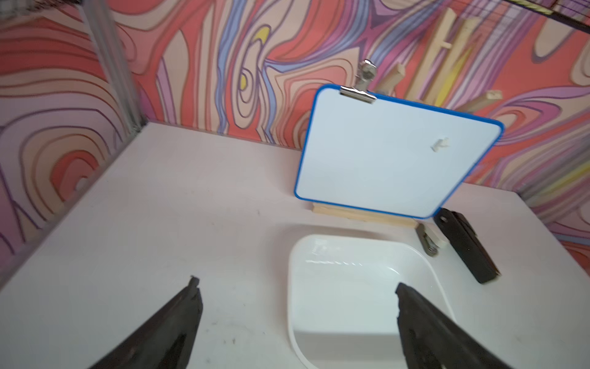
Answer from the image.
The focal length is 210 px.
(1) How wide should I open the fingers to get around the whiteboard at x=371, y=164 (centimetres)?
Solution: Around 20.7cm.
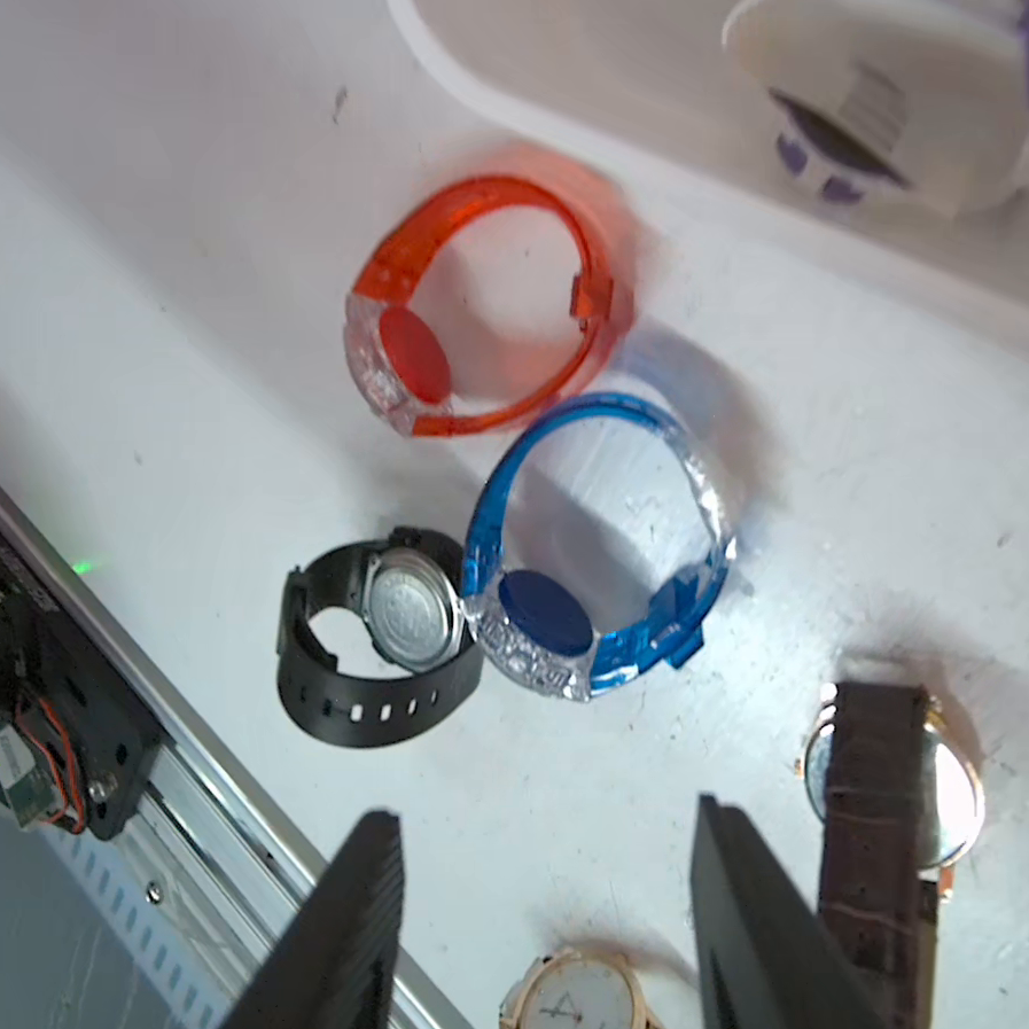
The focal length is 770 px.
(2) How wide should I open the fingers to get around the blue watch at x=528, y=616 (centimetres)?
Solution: Around 6.7cm.
